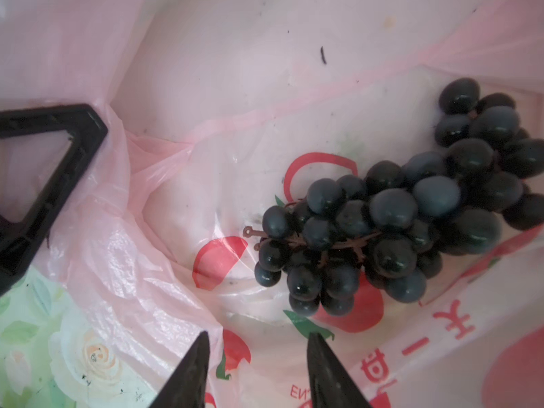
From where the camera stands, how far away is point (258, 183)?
0.554 feet

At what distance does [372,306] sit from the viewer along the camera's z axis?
0.16 metres

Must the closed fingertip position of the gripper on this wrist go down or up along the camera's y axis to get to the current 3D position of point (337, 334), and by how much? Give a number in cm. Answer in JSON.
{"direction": "down", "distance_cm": 3.1}

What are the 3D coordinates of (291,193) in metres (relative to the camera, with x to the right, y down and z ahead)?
(0.013, -0.006, 0.166)

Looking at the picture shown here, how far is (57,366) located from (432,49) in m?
0.38

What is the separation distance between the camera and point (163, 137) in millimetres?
178

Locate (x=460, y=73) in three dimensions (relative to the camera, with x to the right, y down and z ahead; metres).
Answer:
(0.115, -0.074, 0.153)

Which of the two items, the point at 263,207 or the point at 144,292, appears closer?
the point at 144,292

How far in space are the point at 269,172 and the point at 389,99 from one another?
0.09m

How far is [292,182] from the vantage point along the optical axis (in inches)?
6.52

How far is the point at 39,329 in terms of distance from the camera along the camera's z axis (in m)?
0.20

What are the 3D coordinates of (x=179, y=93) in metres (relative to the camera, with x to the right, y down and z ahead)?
(-0.072, -0.078, 0.176)

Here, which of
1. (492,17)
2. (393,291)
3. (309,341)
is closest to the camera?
(309,341)

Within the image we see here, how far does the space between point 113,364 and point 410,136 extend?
29.0 cm

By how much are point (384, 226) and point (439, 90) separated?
105 mm

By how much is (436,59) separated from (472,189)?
0.09 m

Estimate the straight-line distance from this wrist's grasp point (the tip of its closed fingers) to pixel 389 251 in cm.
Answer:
6.8

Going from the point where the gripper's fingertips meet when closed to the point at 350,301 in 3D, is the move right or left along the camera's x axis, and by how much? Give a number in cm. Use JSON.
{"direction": "right", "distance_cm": 4.9}

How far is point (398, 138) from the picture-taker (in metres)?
0.16

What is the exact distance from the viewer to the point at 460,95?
13.7 cm

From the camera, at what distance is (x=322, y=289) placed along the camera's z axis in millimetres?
125

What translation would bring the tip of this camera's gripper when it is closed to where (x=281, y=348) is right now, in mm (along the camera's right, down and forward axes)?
(14, 46, 75)

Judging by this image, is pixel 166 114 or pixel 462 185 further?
pixel 166 114

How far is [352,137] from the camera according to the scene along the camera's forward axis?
0.16 m

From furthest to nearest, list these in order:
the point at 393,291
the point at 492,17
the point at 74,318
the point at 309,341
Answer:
the point at 74,318
the point at 492,17
the point at 393,291
the point at 309,341

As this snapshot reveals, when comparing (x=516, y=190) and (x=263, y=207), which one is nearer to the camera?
(x=516, y=190)

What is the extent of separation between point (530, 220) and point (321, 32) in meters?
0.15
